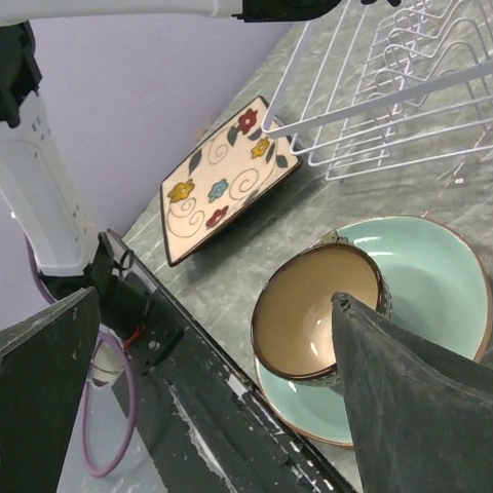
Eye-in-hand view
In a top-bottom mirrored copy of this photo, which side shows the pale green round plate @ (x=427, y=261), right or left? right
If this image were projected onto a see-through screen, is the glossy brown ceramic bowl @ (x=334, y=269) on the right or left for viewers behind the screen? left
